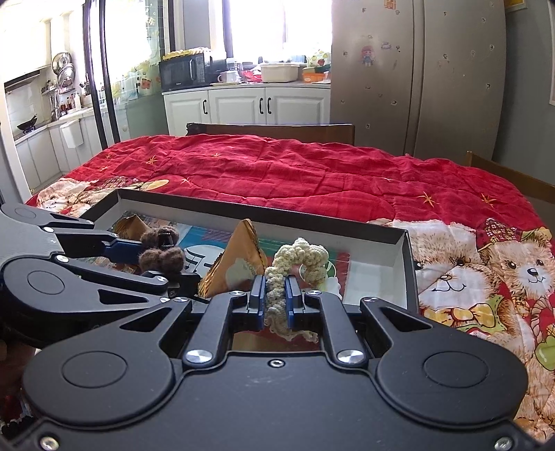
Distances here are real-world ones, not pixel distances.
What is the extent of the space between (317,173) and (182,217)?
0.198m

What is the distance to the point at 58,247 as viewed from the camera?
0.104m

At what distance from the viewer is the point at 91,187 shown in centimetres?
37.4

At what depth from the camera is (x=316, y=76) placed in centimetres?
153.9

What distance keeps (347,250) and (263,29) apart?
2.177m

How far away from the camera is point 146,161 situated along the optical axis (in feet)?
1.484

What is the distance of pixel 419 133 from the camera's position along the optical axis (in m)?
1.069

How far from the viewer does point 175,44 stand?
5.968 feet

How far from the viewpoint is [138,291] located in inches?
4.68

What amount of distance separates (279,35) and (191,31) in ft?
2.634

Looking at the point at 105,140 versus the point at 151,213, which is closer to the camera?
the point at 151,213

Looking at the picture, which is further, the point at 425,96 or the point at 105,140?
the point at 105,140

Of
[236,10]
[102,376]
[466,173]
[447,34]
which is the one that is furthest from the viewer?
[236,10]

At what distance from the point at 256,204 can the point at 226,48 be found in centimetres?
216.3

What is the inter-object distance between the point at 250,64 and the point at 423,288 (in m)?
2.063

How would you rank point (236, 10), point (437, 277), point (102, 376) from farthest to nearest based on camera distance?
point (236, 10), point (437, 277), point (102, 376)

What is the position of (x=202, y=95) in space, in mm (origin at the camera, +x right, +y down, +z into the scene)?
(-548, -909, 1703)

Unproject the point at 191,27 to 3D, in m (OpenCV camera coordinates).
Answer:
(-0.759, -1.710, 1.748)

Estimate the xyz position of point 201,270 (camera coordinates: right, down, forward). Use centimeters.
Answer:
(-6.3, 4.4, 21.0)

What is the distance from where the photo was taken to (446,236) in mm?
231

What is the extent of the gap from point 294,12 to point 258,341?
2.205m

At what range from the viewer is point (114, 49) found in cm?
134.7

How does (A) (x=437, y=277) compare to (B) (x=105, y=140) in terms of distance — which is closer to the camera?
(A) (x=437, y=277)
